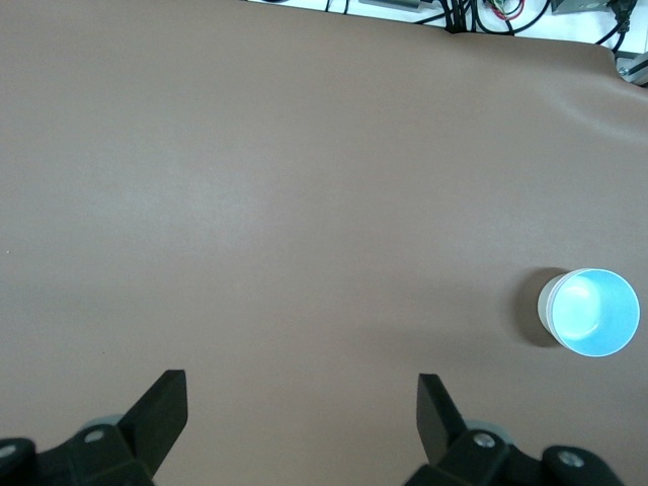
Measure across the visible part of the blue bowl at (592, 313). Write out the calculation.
Actual size: about 12.2 cm
Opposite edges: (589, 268), (589, 355)
Apparent size = 355 - 268 = 87 px
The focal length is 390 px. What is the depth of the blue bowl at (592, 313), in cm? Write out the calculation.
Distance from the camera = focal length * actual size / apparent size = 390 * 12.2 / 87 = 54.7 cm
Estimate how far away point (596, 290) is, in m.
0.566
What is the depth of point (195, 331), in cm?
57.8
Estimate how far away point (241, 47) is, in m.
0.580
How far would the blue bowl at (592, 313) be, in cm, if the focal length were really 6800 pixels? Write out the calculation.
Distance from the camera = focal length * actual size / apparent size = 6800 * 12.2 / 87 = 953.6 cm
